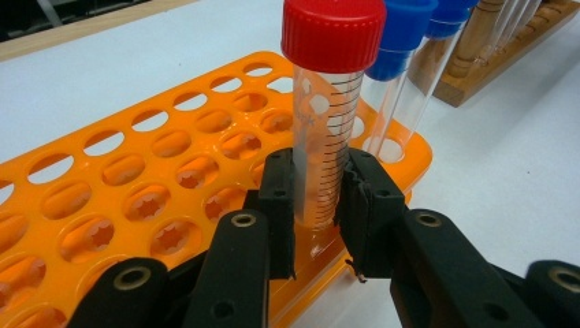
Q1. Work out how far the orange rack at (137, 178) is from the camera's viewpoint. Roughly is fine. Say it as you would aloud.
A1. twelve centimetres

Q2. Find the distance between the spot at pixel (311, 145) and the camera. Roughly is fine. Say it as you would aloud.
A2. seven centimetres

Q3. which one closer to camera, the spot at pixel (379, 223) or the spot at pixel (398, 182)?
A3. the spot at pixel (379, 223)

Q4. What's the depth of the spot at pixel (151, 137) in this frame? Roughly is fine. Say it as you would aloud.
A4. fourteen centimetres

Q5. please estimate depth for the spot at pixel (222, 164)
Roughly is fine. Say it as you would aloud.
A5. thirteen centimetres

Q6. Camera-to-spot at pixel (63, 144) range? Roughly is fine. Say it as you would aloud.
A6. thirteen centimetres

